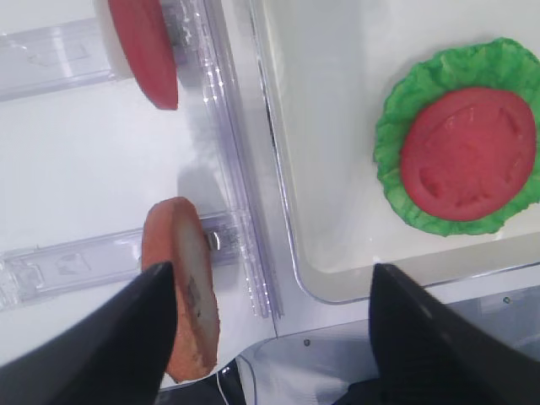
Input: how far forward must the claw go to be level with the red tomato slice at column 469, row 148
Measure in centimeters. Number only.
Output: 13
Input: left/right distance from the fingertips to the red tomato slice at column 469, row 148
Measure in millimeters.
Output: right: 115
